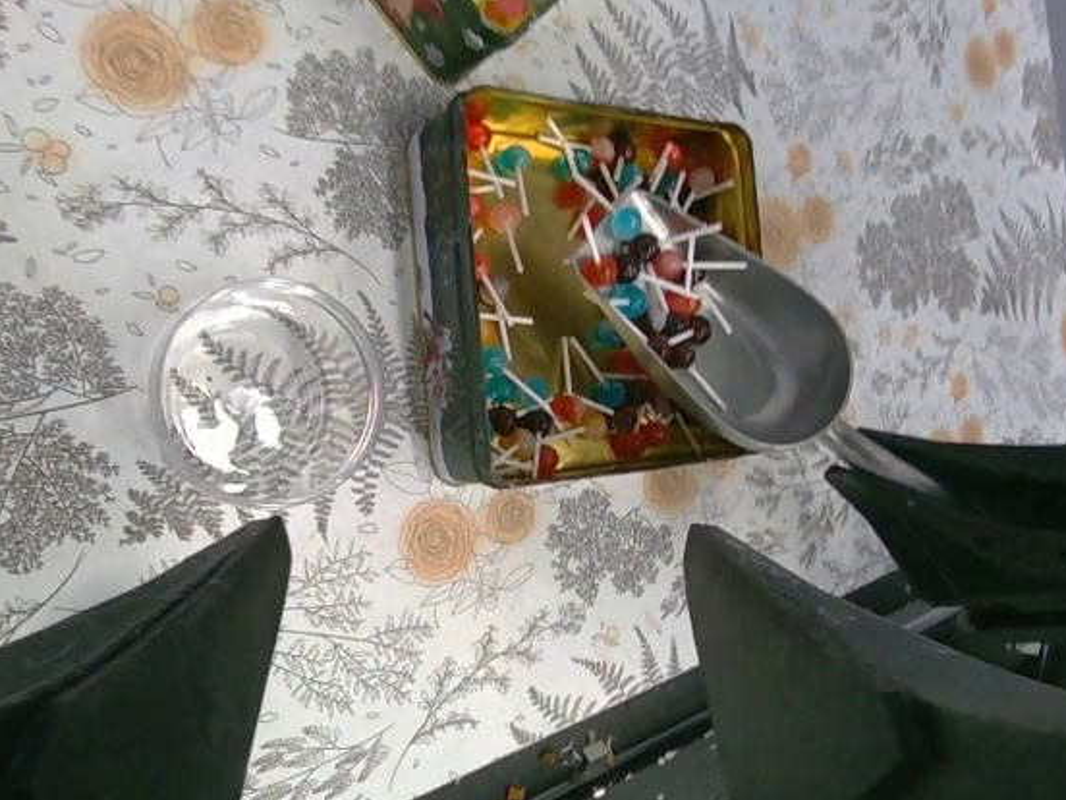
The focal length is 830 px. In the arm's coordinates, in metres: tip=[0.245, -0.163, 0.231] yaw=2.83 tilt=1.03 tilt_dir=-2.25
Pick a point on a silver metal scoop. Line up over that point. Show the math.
Silver metal scoop: at (771, 366)
Spot straight below the gripper: (210, 507)
Gap right in the image ~ 0.246 m
Gap up in the image ~ 0.068 m
Image right, in the arm's axes = (cos(yaw), sin(yaw)) = (cos(2.83), sin(2.83)) = (-0.952, 0.307)
Image up, in the arm's axes = (-sin(yaw), cos(yaw)) = (-0.307, -0.952)
Move = gap right * image right + gap up * image up = 0.246 * (-0.952, 0.307) + 0.068 * (-0.307, -0.952) = (-0.255, 0.011) m
Goal = tip + move = (0.245, -0.163) + (-0.255, 0.011) = (-0.010, -0.152) m
Length of the move = sqrt((-0.255)**2 + 0.011**2) = 0.255 m
Lined up before the move (within 0.02 m)? 0.255 >= 0.02, so no
